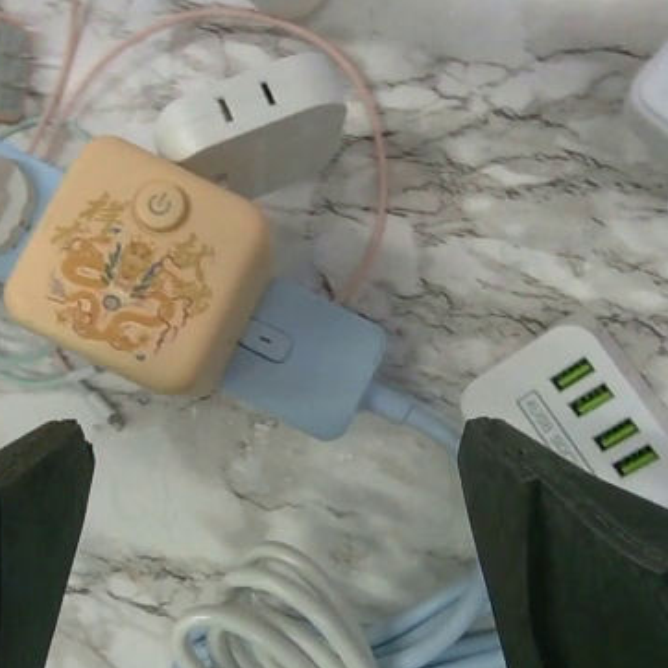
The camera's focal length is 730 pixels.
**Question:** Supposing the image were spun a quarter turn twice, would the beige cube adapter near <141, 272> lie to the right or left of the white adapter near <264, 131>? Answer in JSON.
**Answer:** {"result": "right"}

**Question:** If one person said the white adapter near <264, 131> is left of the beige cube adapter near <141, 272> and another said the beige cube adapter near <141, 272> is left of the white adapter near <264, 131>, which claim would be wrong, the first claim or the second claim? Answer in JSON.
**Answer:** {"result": "the first claim"}

